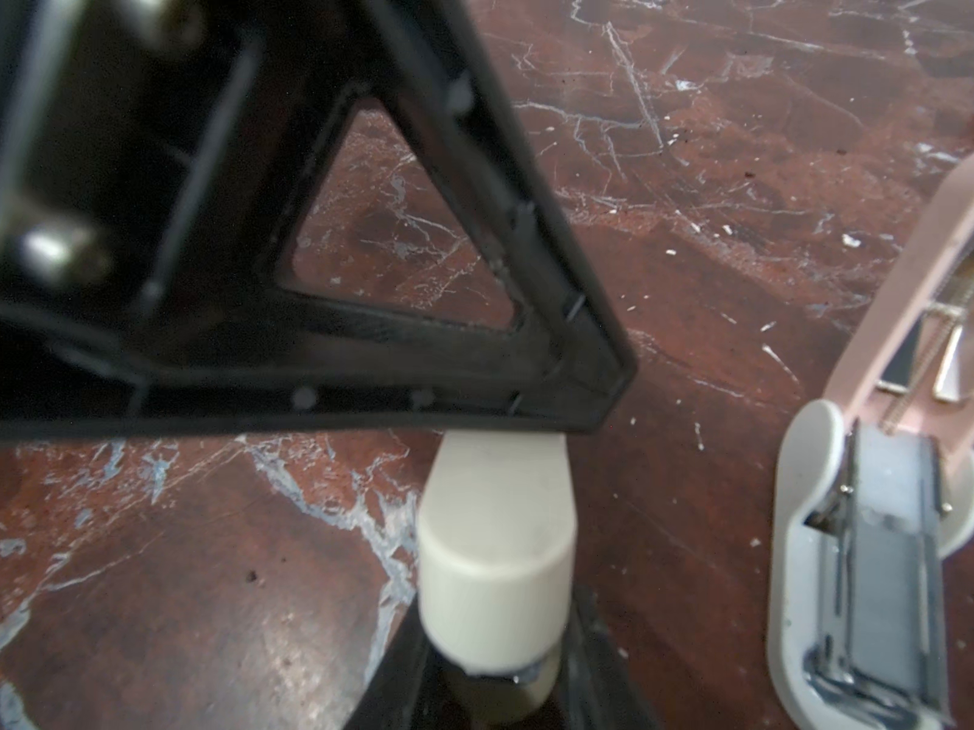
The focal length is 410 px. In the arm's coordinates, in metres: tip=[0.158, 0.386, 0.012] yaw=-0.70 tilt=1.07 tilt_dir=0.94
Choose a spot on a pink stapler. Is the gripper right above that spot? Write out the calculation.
Pink stapler: pixel (881, 490)
Going straight down, the gripper lands at: (490, 603)
Gap right in the image: about 0.085 m
Gap up in the image: about 0.017 m
Image right, in the arm's axes = (cos(yaw), sin(yaw)) = (cos(-0.70), sin(-0.70)) = (0.765, -0.644)
Image up, in the arm's axes = (-sin(yaw), cos(yaw)) = (0.644, 0.765)
Move = gap right * image right + gap up * image up = 0.085 * (0.765, -0.644) + 0.017 * (0.644, 0.765) = (0.076, -0.042) m
Target = tip + move = (0.158, 0.386) + (0.076, -0.042) = (0.234, 0.344) m
Length of the move = sqrt(0.076^2 + (-0.042)^2) = 0.087 m
Lined up (within 0.02 m)? 0.087 >= 0.02, so no
